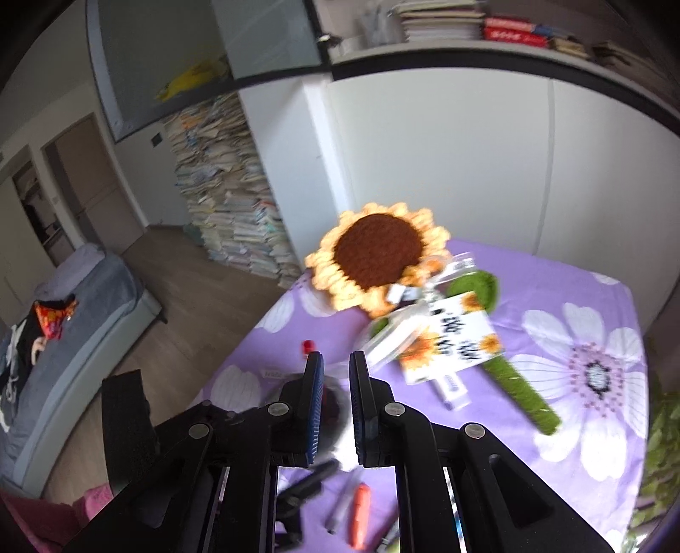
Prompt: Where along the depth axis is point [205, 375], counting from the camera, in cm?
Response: 98.1 cm.

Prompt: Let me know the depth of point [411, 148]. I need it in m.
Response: 0.539 m.

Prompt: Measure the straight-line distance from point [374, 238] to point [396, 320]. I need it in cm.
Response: 12.5 cm.

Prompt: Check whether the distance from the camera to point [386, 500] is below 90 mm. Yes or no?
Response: No.

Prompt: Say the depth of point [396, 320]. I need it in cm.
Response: 26.8 cm.

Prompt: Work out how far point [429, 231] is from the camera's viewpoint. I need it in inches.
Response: 14.2 in.

